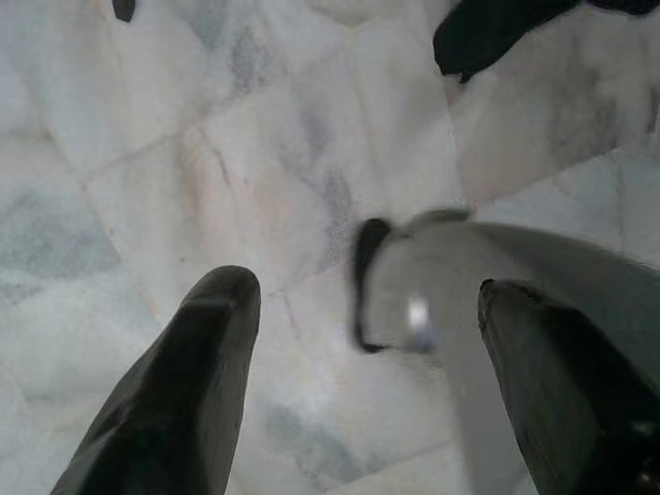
Q1. Give me the range from the camera to the spot at (546, 42). In centimeters, please. Roughly is fine.
A1. 60 centimeters

Q2. Please estimate how far the spot at (165, 76) lies from the spot at (538, 469). In centimeters, please. Roughly is fine.
A2. 66 centimeters

Q3. How far into the scene is the spot at (165, 76), counting from the camera? In centimeters, please. Roughly is fine.
A3. 60 centimeters

